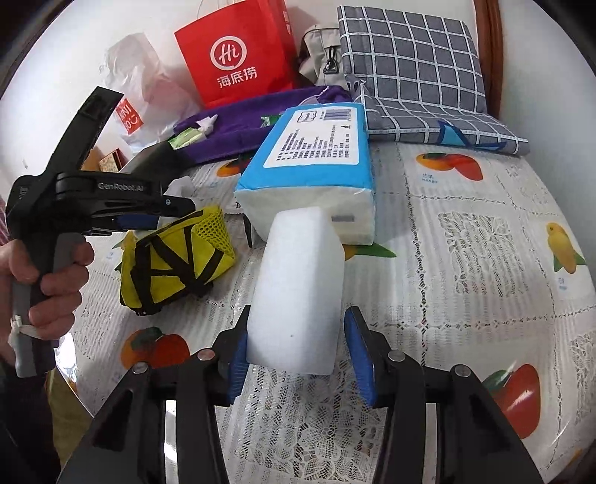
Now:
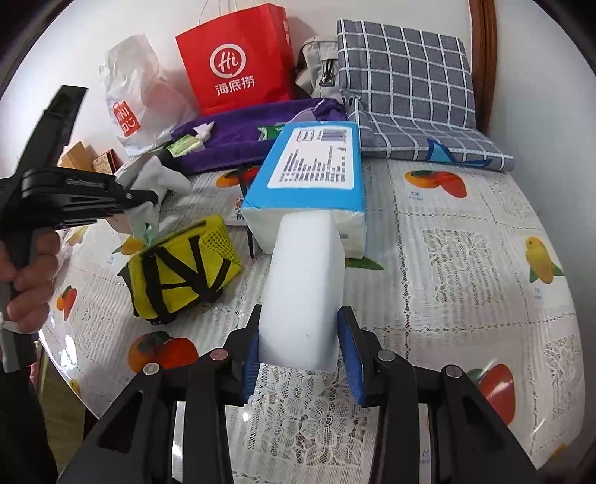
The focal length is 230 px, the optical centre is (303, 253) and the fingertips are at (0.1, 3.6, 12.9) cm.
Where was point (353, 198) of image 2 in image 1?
[358, 174]
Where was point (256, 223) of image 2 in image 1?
[251, 206]
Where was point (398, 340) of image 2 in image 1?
[413, 338]
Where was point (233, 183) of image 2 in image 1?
[234, 172]
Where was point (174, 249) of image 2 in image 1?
[168, 239]
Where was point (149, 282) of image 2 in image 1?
[138, 270]
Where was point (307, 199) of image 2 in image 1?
[306, 177]
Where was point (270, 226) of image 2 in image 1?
[267, 210]
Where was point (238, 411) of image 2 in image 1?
[231, 416]
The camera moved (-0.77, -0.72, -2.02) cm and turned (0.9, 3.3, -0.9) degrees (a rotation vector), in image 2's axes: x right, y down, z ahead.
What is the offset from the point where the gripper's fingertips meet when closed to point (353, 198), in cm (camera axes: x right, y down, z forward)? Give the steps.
In image 1: (358, 174)
Lens distortion: too large to triangulate
Depth ~ 15.1 cm
Right of the camera = (x - centre x) * depth / focal length = (353 - 303) * 15.1 / 230 = 3.3 cm
Down from the camera = (y - centre y) * depth / focal length = (198 - 253) * 15.1 / 230 = -3.6 cm
From the fingertips = (right, down, depth) - fingertips = (3.3, -3.6, 15.1) - (0.1, 3.6, 12.9) = (3.2, -7.2, 2.2) cm
Between the fingers? no
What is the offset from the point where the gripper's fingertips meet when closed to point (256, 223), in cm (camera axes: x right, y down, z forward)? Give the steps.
In image 1: (251, 206)
Lens distortion: small
With the camera's turn undone = (251, 206) rotated by (-0.9, -3.3, 0.9) degrees = (238, 208)
Disparity in x = 238 - 256 = -18 px
Pixels from centre = 238 - 303 = -65 px
Depth = (focal length * move right - pixels from centre * move ahead) / disparity = (230 * (-0.77) - (-65) * (-2.02)) / (-18) = (-177.1 - 131.3) / (-18) = -308.4 / (-18) = 17.1 cm
Right of the camera = (x - centre x) * depth / focal length = (256 - 303) * 17.1 / 230 = -3.5 cm
Down from the camera = (y - centre y) * depth / focal length = (223 - 253) * 17.1 / 230 = -2.2 cm
From the fingertips = (right, down, depth) - fingertips = (-3.5, -2.2, 17.1) - (0.1, 3.6, 12.9) = (-3.6, -5.8, 4.2) cm
Between the fingers? no
